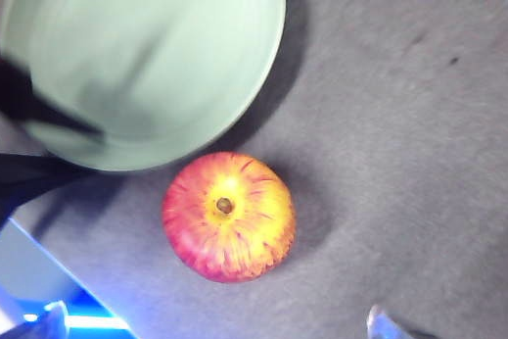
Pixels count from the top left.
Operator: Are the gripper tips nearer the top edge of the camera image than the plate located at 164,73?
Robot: Nope.
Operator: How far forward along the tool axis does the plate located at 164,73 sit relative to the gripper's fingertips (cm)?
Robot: Still 21 centimeters.
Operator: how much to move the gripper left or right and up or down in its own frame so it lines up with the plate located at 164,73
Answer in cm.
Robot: The gripper should go 4 centimeters left and 6 centimeters up.
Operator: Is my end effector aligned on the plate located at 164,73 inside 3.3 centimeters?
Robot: nope
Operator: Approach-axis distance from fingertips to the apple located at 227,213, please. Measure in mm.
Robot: The apple located at 227,213 is 98 millimeters ahead.
